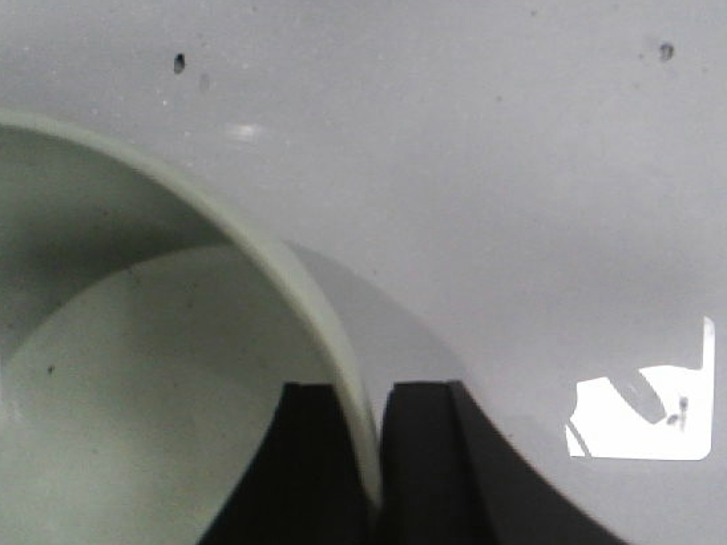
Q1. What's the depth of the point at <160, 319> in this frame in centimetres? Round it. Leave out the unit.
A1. 16

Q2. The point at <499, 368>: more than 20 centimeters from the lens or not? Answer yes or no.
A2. No.

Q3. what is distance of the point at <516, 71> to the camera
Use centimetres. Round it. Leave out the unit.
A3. 14

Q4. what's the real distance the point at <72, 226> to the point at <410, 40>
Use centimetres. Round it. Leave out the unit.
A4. 9

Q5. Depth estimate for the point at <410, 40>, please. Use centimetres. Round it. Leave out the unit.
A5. 15

